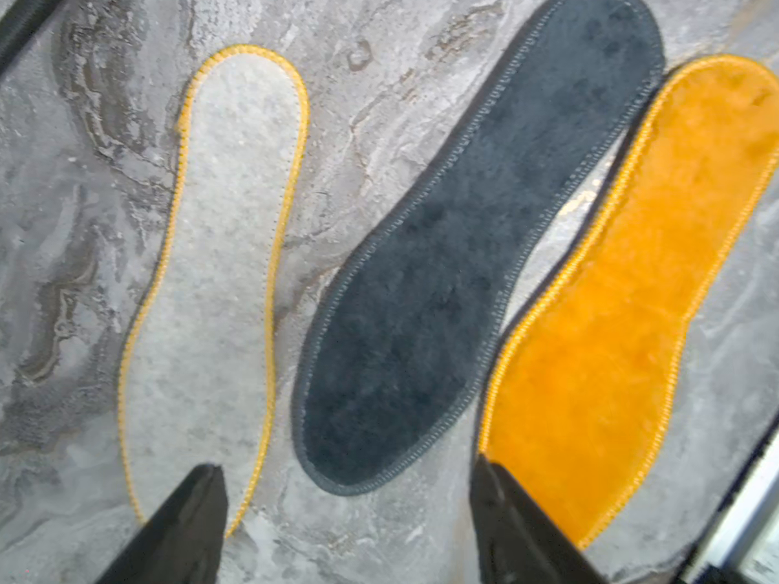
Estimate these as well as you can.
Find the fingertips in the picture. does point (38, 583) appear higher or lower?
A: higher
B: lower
B
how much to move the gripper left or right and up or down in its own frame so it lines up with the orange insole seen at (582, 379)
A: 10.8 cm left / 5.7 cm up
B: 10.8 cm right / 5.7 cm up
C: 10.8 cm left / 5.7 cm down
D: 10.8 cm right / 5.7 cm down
D
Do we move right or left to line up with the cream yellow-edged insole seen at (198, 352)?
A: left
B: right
A
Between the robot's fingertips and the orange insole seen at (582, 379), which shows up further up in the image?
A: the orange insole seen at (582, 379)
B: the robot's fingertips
A
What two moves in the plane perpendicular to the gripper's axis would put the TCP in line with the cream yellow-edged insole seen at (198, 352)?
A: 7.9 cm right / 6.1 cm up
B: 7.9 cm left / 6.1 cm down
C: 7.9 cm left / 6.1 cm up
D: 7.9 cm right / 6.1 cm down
B
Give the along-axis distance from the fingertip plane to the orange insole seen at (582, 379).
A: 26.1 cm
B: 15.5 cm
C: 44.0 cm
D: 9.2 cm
D
